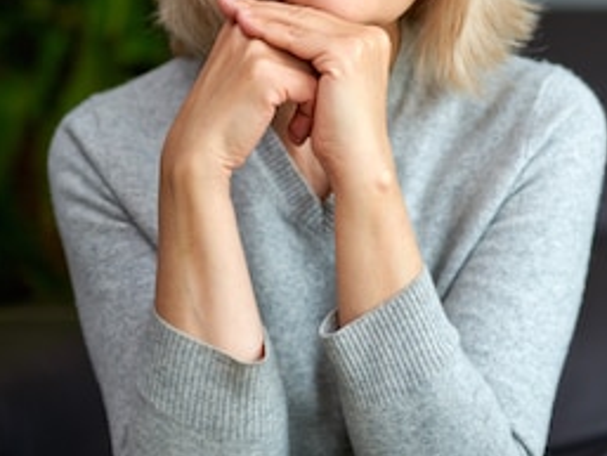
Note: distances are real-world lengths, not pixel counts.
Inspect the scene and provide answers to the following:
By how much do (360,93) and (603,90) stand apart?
73cm

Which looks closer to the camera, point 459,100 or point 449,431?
point 449,431

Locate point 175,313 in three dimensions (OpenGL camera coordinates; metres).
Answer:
(-0.10, -0.07, -1.31)

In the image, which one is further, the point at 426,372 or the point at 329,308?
the point at 329,308

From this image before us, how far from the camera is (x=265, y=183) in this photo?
4.84ft

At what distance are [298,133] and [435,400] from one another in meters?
0.30

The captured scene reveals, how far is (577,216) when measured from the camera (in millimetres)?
1437

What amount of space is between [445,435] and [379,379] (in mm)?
66

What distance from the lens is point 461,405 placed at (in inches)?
49.3

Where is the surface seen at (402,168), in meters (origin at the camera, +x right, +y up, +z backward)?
(0.09, 0.05, -1.50)

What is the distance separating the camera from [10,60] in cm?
290

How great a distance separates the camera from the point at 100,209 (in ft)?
4.94

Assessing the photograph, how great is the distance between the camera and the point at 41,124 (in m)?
2.70

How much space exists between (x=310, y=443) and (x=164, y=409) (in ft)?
0.55

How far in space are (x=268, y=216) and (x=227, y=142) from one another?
0.50 feet

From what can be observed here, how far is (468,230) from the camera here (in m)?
1.42

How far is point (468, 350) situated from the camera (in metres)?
1.34

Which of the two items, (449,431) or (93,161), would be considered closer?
(449,431)

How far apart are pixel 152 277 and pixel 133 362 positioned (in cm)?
8

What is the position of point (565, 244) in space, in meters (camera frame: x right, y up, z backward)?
(0.22, -0.01, -1.41)

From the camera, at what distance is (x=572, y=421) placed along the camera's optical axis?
1810 mm
